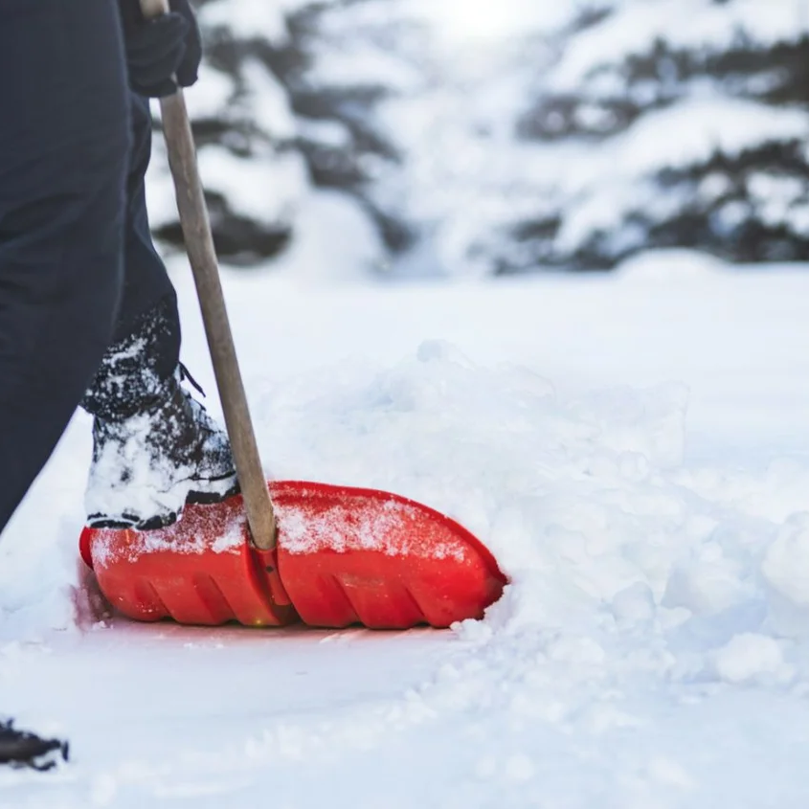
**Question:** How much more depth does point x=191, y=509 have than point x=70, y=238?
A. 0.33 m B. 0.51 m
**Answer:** B

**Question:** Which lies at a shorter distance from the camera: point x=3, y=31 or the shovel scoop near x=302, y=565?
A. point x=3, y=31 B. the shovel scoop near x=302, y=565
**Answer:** A

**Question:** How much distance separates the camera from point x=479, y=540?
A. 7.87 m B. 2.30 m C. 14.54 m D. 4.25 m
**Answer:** B

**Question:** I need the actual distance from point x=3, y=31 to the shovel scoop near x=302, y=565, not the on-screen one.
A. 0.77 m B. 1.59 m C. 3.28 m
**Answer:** A

